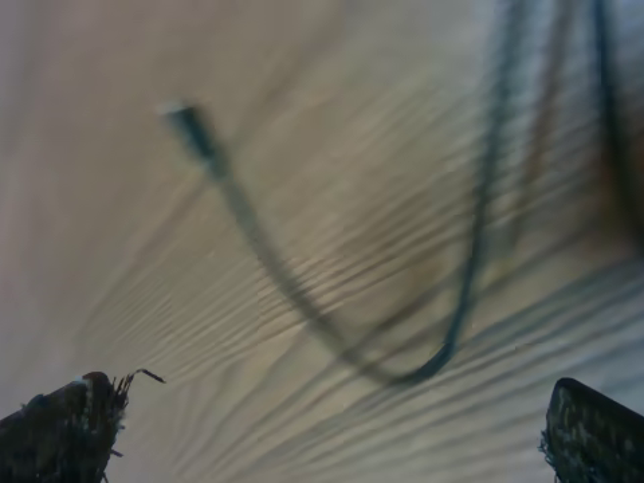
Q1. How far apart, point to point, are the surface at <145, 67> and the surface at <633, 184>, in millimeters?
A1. Roughly 231 millimeters.

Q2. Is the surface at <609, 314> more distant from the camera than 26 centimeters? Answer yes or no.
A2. No.

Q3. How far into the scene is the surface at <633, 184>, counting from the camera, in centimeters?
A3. Roughly 11 centimeters.

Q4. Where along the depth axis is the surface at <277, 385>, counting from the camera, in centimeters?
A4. Roughly 23 centimeters.

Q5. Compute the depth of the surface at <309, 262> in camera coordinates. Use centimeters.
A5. Roughly 20 centimeters.

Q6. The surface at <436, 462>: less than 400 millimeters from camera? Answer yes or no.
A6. Yes.

